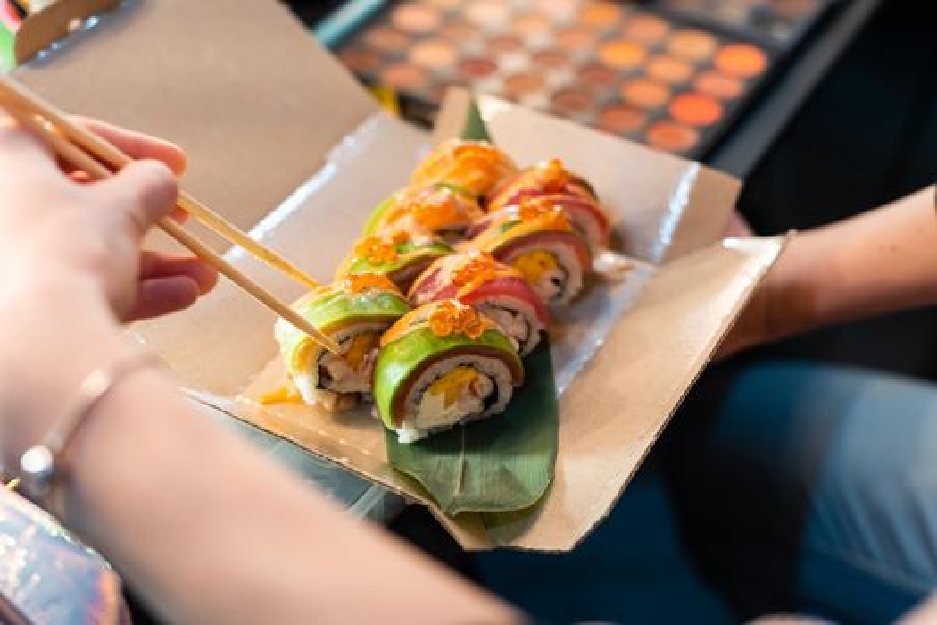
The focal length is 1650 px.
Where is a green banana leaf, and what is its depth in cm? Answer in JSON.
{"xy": [493, 445], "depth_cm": 63.0}
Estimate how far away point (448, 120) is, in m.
0.79
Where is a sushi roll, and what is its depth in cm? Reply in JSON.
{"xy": [443, 370], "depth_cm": 62.4}
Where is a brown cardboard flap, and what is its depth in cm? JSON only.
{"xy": [632, 391], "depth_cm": 64.8}
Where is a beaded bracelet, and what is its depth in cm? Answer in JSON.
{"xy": [66, 429], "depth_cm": 46.3}
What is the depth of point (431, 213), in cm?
68.7
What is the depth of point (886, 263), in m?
0.71
